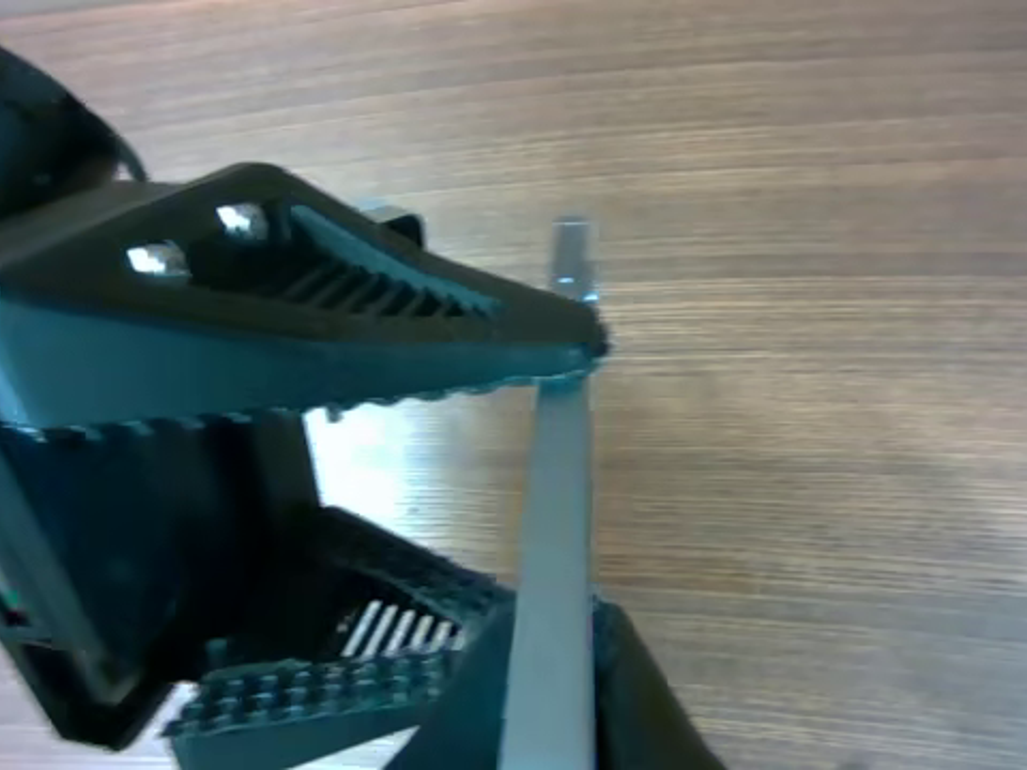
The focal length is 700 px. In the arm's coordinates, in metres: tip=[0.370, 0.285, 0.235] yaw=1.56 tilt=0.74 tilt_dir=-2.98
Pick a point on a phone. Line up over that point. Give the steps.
Phone: pixel (561, 471)
Spot straight below the gripper: (556, 637)
Gap right in the image ≈ 0.002 m
Gap up in the image ≈ 0.022 m
Image right, in the arm's axes = (cos(yaw), sin(yaw)) = (cos(1.56), sin(1.56)) = (0.011, 1.000)
Image up, in the arm's axes = (-sin(yaw), cos(yaw)) = (-1.000, 0.011)
Move = gap right · image right + gap up · image up = 0.002 · (0.011, 1.000) + 0.022 · (-1.000, 0.011) = (-0.022, 0.002) m
Target = tip + move = (0.370, 0.285) + (-0.022, 0.002) = (0.348, 0.287) m
Length of the move = √((-0.022)² + 0.002²) = 0.022 m
Lined up already (within 0.02 m)? 0.022 ≥ 0.02, so no
